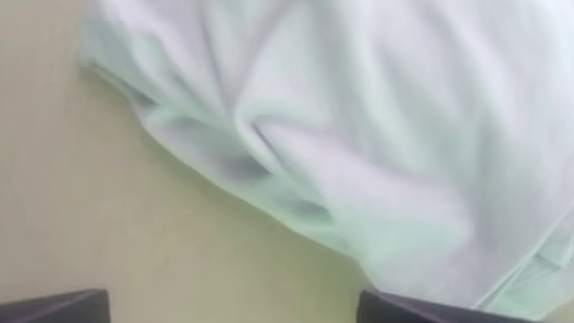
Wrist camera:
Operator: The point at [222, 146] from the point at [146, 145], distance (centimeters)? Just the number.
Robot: 6.0
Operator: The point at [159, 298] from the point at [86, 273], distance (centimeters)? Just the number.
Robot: 5.0
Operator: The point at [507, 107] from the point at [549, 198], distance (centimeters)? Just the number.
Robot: 3.3
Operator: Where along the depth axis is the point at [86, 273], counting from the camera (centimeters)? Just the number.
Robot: 26.0
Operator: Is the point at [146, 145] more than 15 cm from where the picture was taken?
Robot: yes
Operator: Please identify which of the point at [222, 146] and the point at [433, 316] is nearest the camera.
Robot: point at [433, 316]
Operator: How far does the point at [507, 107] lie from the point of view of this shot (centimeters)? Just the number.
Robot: 15.8
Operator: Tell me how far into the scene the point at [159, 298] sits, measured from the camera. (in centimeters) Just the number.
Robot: 24.3
